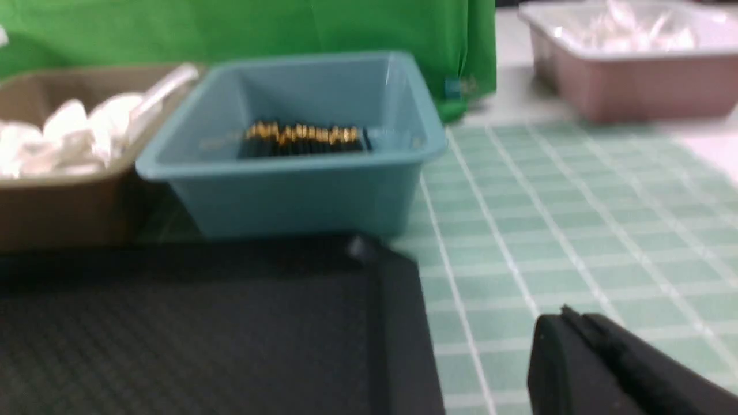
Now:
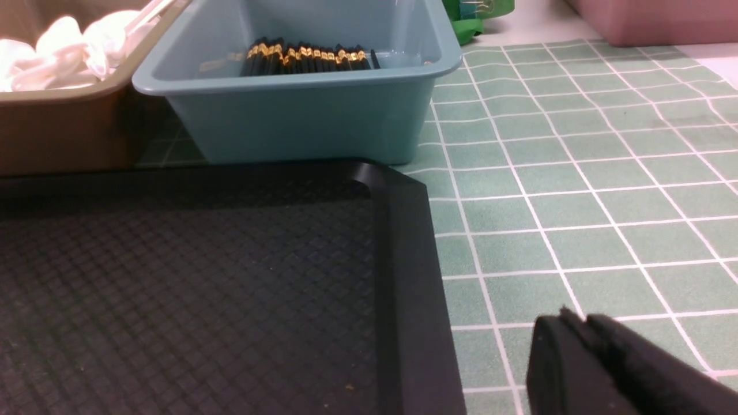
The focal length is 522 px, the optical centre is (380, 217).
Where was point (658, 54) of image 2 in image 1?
[634, 133]
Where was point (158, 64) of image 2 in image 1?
[161, 149]
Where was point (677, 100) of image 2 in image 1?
[653, 175]
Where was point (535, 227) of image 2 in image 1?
[523, 295]
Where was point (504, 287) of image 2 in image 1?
[497, 358]
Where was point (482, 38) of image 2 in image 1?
[467, 119]
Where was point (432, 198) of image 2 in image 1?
[423, 273]
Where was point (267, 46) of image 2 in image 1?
[264, 127]
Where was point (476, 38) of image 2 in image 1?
[461, 119]
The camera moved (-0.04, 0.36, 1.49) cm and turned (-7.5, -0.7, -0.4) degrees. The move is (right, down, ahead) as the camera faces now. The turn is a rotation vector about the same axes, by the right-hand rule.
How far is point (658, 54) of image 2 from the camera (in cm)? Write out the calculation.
In image 1: (634, 133)
Lens distortion: small
With the camera's turn undone = (634, 133) rotated by (7.5, 0.7, 0.4) degrees = (651, 62)
Disparity in y = 62 − 54 = 8 px, too small to triangulate
Depth by eye ≈ 57.3 cm
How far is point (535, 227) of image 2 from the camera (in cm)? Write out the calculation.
In image 1: (523, 295)
Lens distortion: small
With the camera's turn undone = (523, 295) rotated by (7.5, 0.7, 0.4) degrees = (528, 227)
Disparity in x = 528 − 535 = -7 px, too small to triangulate
Depth by eye ≈ 36.3 cm
